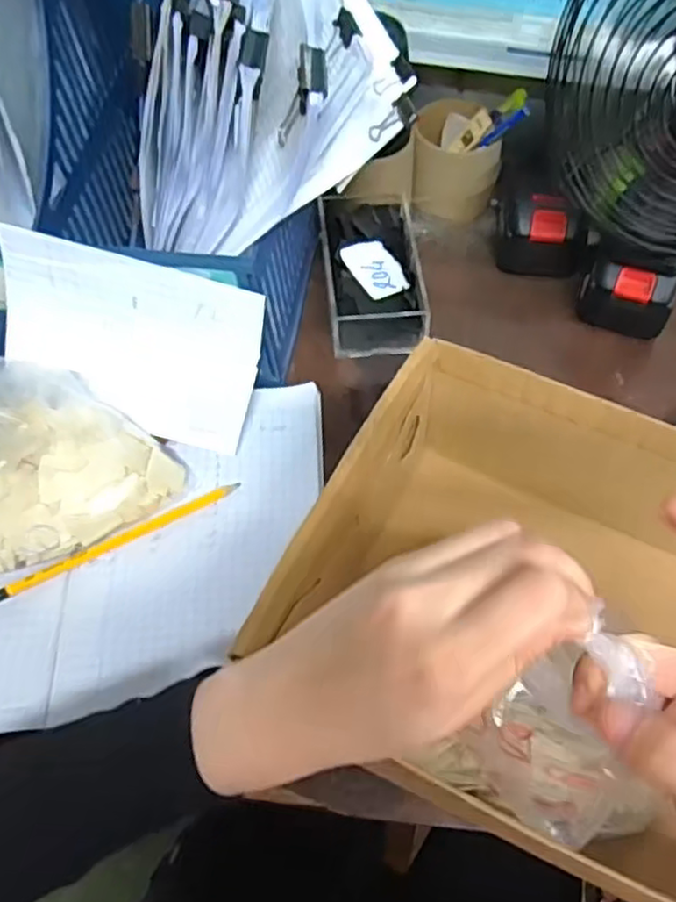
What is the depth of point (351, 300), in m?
0.568
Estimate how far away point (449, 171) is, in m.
0.605
